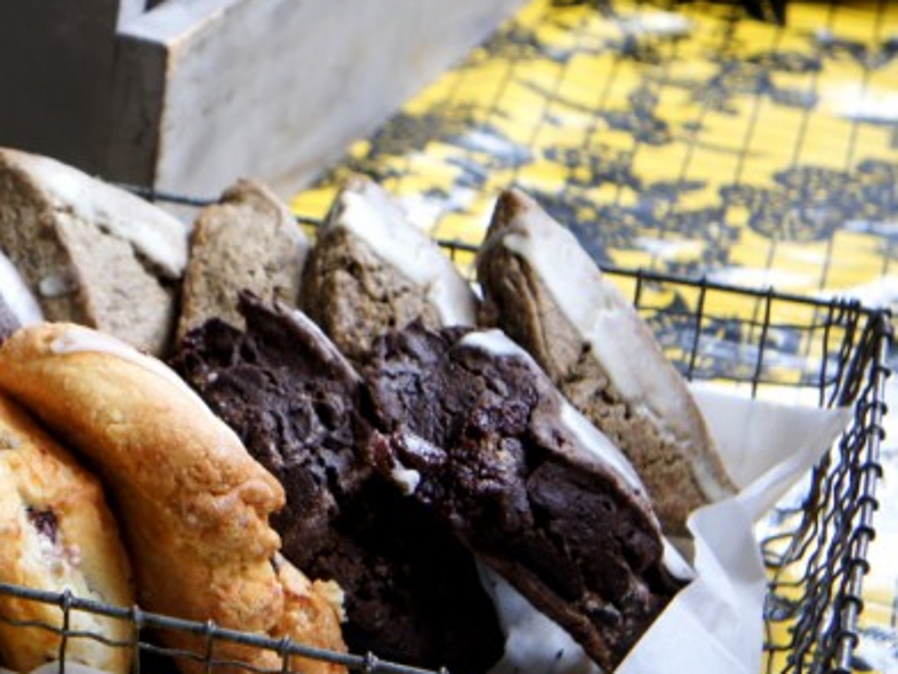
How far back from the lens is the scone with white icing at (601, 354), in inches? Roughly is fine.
Roughly 40 inches from the viewpoint.
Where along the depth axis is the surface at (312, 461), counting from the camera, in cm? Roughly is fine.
95 centimeters, roughly.
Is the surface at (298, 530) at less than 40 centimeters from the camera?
Nope.
